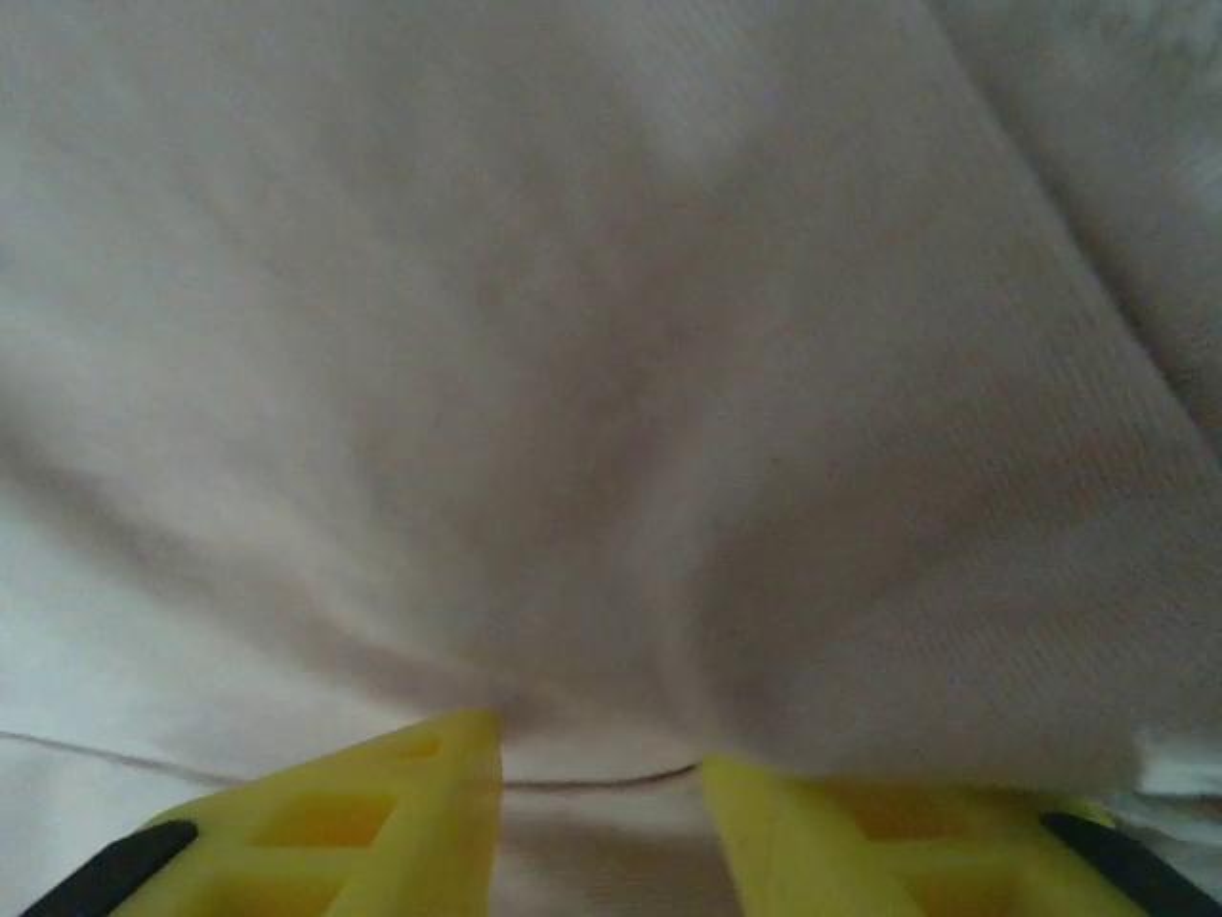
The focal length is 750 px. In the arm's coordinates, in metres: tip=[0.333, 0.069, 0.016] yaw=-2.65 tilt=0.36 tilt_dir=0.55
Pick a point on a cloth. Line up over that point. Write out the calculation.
Cloth: pixel (663, 381)
Where the gripper would land: (622, 741)
Error right in the image ~ 0.004 m
Error up in the image ~ 0.048 m
Image right, in the arm's axes = (cos(yaw), sin(yaw)) = (cos(-2.65), sin(-2.65)) = (-0.882, -0.472)
Image up, in the arm's axes = (-sin(yaw), cos(yaw)) = (0.472, -0.882)
Move = error right * image right + error up * image up = 0.004 * (-0.882, -0.472) + 0.048 * (0.472, -0.882) = (0.019, -0.044) m
New position = tip + move = (0.333, 0.069) + (0.019, -0.044) = (0.352, 0.025) m
Length of the move = sqrt(0.019**2 + (-0.044)**2) = 0.048 m
Already lined up (within 0.02 m)? 0.048 >= 0.02, so no
